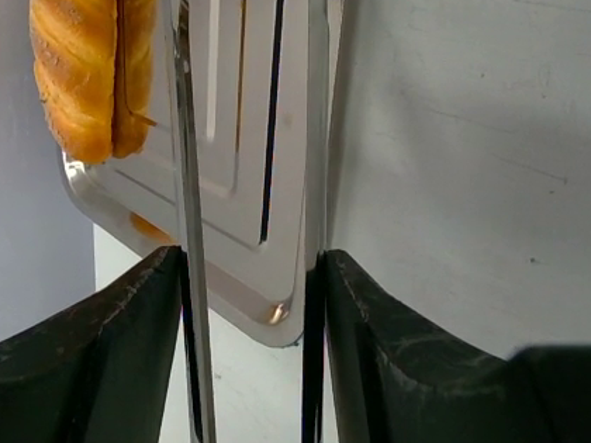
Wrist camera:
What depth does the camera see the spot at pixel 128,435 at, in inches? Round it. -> 4 in
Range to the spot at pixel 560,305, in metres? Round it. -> 0.18 m
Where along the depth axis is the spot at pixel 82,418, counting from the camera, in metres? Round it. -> 0.08 m
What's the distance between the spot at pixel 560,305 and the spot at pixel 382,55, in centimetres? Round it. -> 10 cm
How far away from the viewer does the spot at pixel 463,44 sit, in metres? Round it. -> 0.18 m
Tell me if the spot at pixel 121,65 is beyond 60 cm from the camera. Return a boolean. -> false
